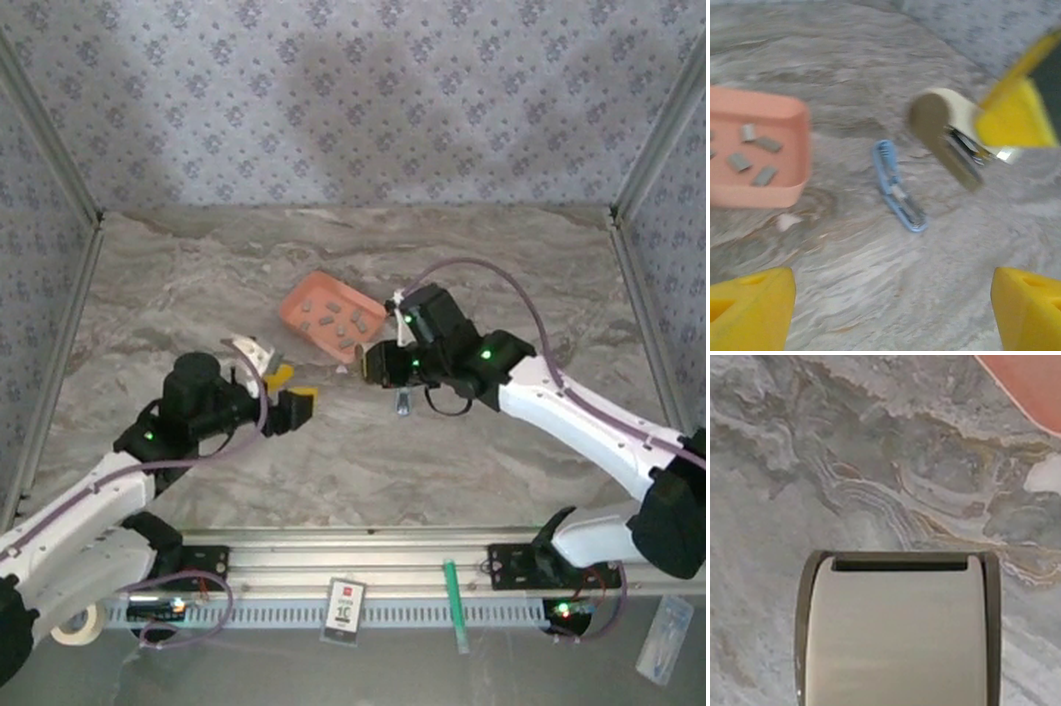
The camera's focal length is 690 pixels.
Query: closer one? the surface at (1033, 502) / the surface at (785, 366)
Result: the surface at (1033, 502)
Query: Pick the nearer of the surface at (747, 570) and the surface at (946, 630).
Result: the surface at (946, 630)
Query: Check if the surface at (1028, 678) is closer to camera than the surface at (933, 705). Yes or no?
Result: no
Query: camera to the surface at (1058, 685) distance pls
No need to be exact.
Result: approx. 25 cm
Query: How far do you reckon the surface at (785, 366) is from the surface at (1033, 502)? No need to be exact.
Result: approx. 15 cm
